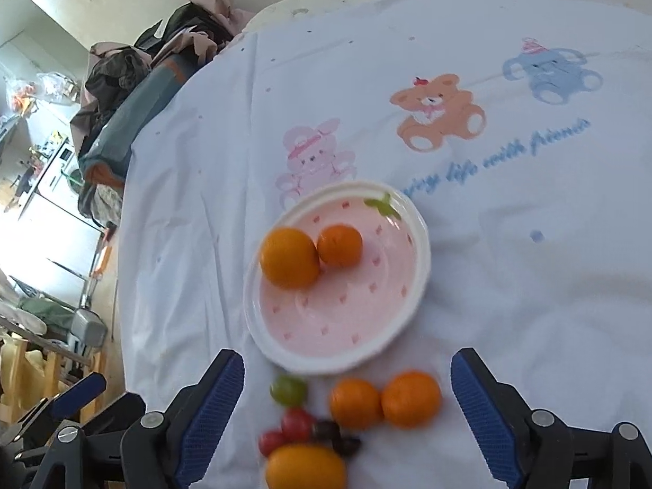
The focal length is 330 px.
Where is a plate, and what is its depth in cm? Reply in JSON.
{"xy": [329, 327], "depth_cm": 30.6}
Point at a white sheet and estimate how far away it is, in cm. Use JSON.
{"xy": [608, 260], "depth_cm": 19.3}
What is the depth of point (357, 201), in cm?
33.8
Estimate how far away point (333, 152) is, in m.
0.398
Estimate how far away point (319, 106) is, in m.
0.453
